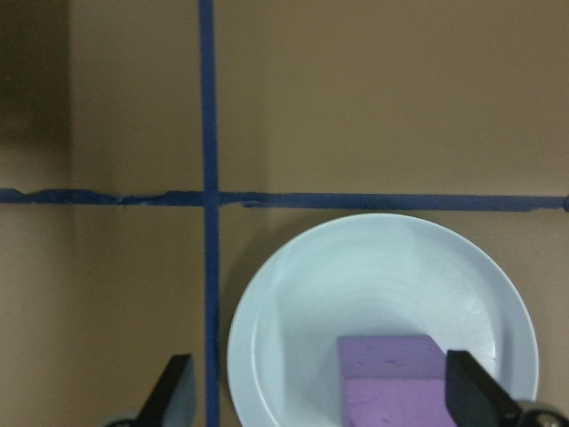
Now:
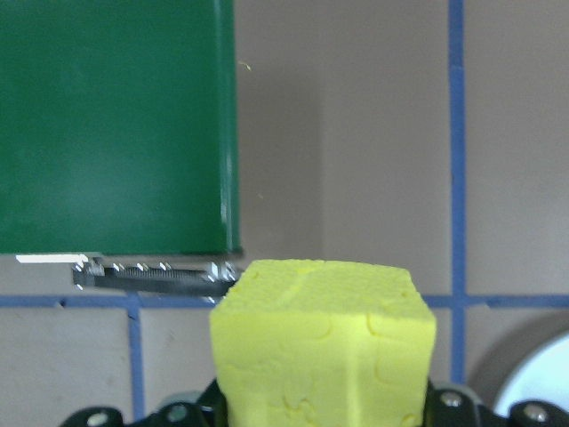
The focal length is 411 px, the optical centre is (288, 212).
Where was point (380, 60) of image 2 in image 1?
out of view
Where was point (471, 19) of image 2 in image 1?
out of view
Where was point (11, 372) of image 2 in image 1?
out of view
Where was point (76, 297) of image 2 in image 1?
out of view
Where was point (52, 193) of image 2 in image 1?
out of view
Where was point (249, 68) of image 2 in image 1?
out of view
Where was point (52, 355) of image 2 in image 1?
out of view
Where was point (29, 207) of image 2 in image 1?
out of view
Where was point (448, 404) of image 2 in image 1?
on the gripper
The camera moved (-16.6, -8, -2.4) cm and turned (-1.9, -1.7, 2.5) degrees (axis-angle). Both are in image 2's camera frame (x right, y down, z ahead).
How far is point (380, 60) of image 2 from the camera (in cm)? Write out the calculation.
Same point in image 1: out of view, so can't triangulate
Depth ≈ 28.7 cm
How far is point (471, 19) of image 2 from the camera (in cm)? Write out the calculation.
Same point in image 1: out of view, so can't triangulate
Depth ≈ 27.9 cm
